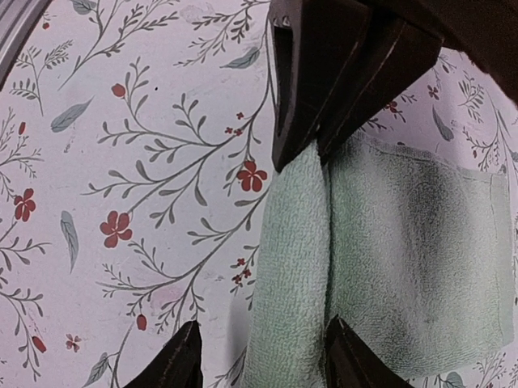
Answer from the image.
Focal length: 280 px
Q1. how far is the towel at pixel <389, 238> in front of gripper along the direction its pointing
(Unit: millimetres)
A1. The remaining forward travel before the fingers are even with the towel at pixel <389, 238> is 38 mm.

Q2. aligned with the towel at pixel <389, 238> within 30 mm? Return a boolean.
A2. False

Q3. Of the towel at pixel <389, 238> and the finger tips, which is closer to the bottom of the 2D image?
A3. The finger tips are closer to the bottom edge than the towel at pixel <389, 238>.

